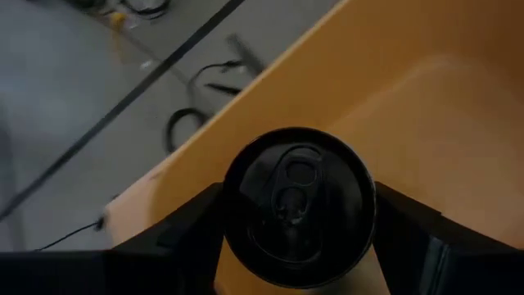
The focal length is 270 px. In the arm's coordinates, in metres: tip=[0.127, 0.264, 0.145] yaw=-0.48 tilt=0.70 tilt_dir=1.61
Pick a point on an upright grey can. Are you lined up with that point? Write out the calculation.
Upright grey can: pixel (299, 206)
Where the gripper would land if lowered vertically: (288, 196)
Offset right in the picture ≈ 0.008 m
Offset up in the picture ≈ -0.005 m
Picture right, in the arm's axes = (cos(yaw), sin(yaw)) = (cos(-0.48), sin(-0.48)) = (0.887, -0.462)
Picture up, in the arm's axes = (-sin(yaw), cos(yaw)) = (0.462, 0.887)
Move = offset right × picture right + offset up × picture up = 0.008 × (0.887, -0.462) + (-0.005) × (0.462, 0.887) = (0.005, -0.008) m
New position = tip + move = (0.127, 0.264) + (0.005, -0.008) = (0.132, 0.256) m
Length of the move = √(0.005² + (-0.008)²) = 0.009 m
Lined up (within 0.02 m)? 0.009 < 0.02, so yes
